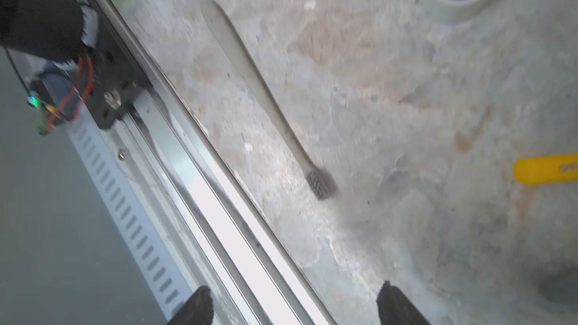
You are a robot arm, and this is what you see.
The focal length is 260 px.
[request] Looking at the image, is the grey toothbrush seen at (215,16) situated on the gripper's left or right?
[reply] left
[request] how much do we translate the arm in the plane perpendicular to the gripper's axis to target the yellow toothbrush seen at (550,168)
[reply] 13.3 centimetres right; 2.0 centimetres up
[request] What distance separates the grey toothbrush seen at (215,16) from the camera?
[reply] 22.9 centimetres
[request] how far forward must the claw go to be level with the yellow toothbrush seen at (550,168)
[reply] 5.5 centimetres
